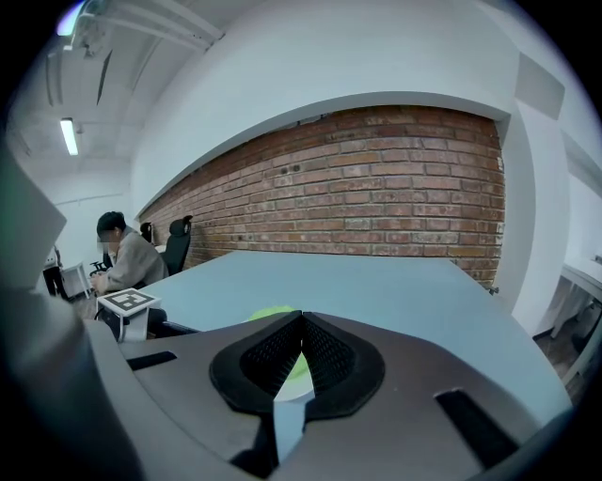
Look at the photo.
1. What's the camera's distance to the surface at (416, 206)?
about 48.0 cm
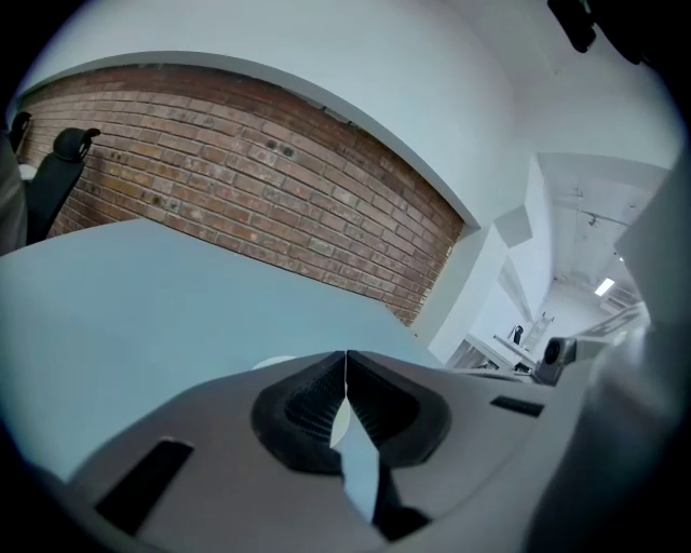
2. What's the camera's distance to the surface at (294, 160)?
about 52.0 cm
